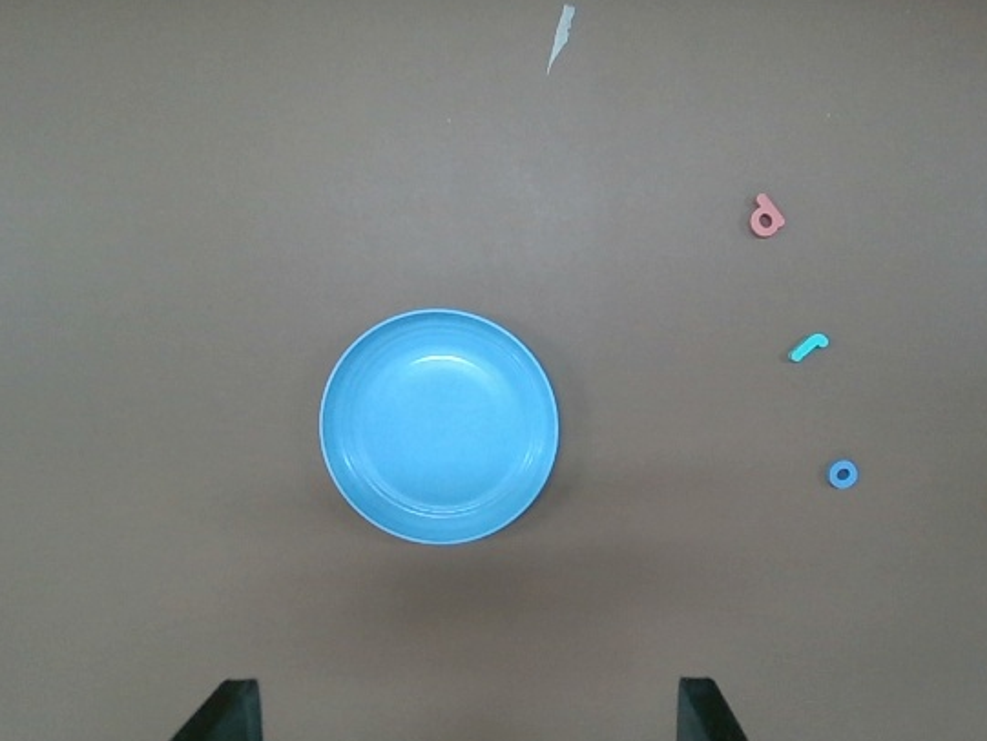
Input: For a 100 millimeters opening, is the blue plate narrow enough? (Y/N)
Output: N
